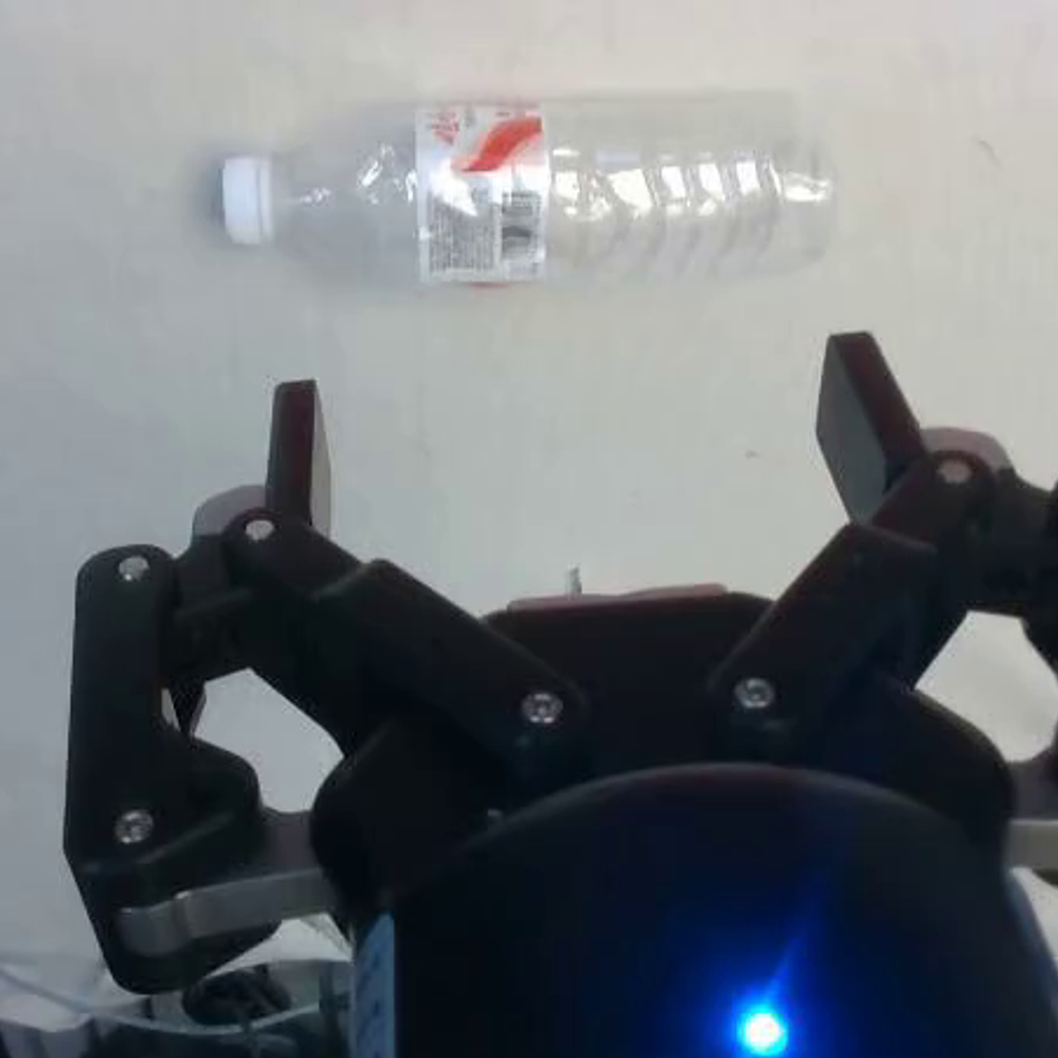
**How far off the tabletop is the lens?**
54.7 centimetres.

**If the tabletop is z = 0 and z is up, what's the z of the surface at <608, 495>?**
0.0 centimetres.

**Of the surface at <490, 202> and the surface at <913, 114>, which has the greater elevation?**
The surface at <490, 202>.

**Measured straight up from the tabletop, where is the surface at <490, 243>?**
6.1 centimetres.

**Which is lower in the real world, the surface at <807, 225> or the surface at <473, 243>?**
The surface at <807, 225>.

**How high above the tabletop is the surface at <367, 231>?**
5.6 centimetres.

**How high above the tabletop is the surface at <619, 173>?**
6.0 centimetres.

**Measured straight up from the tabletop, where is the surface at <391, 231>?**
5.9 centimetres.

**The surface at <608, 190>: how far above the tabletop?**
6.2 centimetres.

